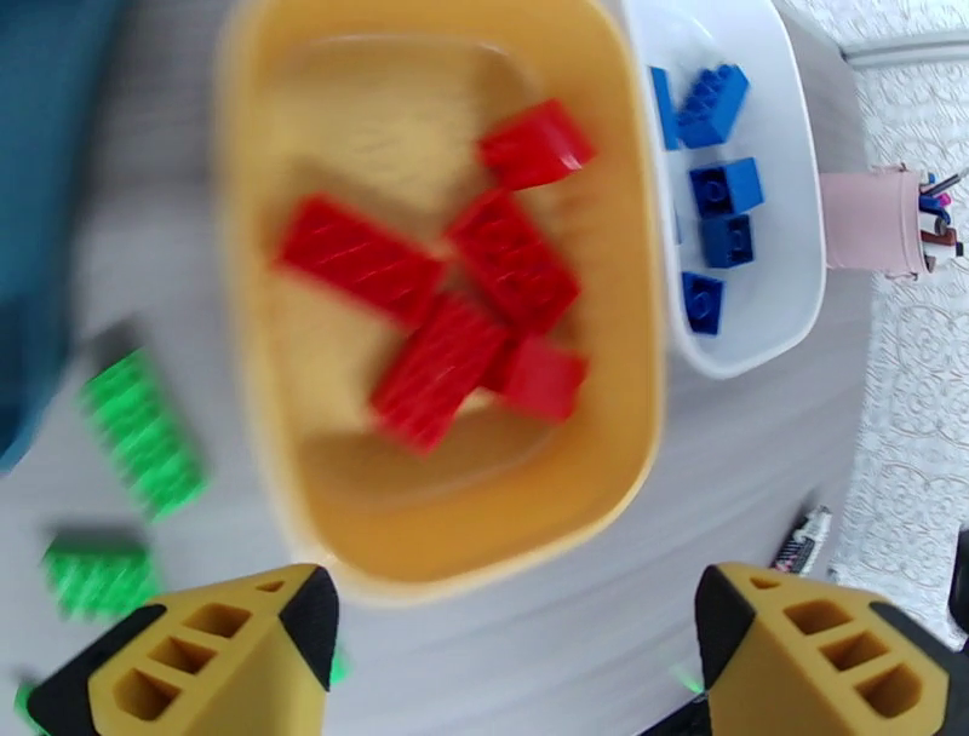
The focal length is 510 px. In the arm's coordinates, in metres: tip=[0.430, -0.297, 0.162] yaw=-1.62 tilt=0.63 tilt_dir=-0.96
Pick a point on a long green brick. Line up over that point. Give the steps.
Long green brick: pixel (149, 448)
Where the gripper would land: (339, 436)
Offset right in the picture: about -0.086 m
Offset up in the picture: about 0.004 m
Picture right, in the arm's axes = (cos(yaw), sin(yaw)) = (cos(-1.62), sin(-1.62)) = (-0.049, -0.999)
Picture up, in the arm's axes = (-sin(yaw), cos(yaw)) = (0.999, -0.049)
Move = offset right * picture right + offset up * picture up = -0.086 * (-0.049, -0.999) + 0.004 * (0.999, -0.049) = (0.008, 0.086) m
New position = tip + move = (0.430, -0.297) + (0.008, 0.086) = (0.438, -0.211) m
Length of the move = sqrt(0.008^2 + 0.086^2) = 0.086 m
Lined up already (within 0.02 m)? 0.086 >= 0.02, so no
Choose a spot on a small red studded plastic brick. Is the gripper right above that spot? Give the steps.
Small red studded plastic brick: pixel (331, 241)
Where the gripper would land: (339, 436)
Offset right in the picture: about -0.007 m
Offset up in the picture: about 0.082 m
Picture right, in the arm's axes = (cos(yaw), sin(yaw)) = (cos(-1.62), sin(-1.62)) = (-0.049, -0.999)
Picture up, in the arm's axes = (-sin(yaw), cos(yaw)) = (0.999, -0.049)
Move = offset right * picture right + offset up * picture up = -0.007 * (-0.049, -0.999) + 0.082 * (0.999, -0.049) = (0.082, 0.003) m
New position = tip + move = (0.430, -0.297) + (0.082, 0.003) = (0.512, -0.294) m
Length of the move = sqrt(0.082^2 + 0.003^2) = 0.082 m
Lined up (within 0.02 m)? 0.082 >= 0.02, so no
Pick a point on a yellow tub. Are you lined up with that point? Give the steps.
Yellow tub: pixel (357, 101)
Where the gripper would land: (339, 436)
Offset right in the picture: about 0.005 m
Offset up in the picture: about 0.148 m
Picture right, in the arm's axes = (cos(yaw), sin(yaw)) = (cos(-1.62), sin(-1.62)) = (-0.049, -0.999)
Picture up, in the arm's axes = (-sin(yaw), cos(yaw)) = (0.999, -0.049)
Move = offset right * picture right + offset up * picture up = 0.005 * (-0.049, -0.999) + 0.148 * (0.999, -0.049) = (0.148, -0.012) m
New position = tip + move = (0.430, -0.297) + (0.148, -0.012) = (0.578, -0.309) m
Length of the move = sqrt(0.148^2 + (-0.012)^2) = 0.148 m
Lined up (within 0.02 m)? 0.148 >= 0.02, so no
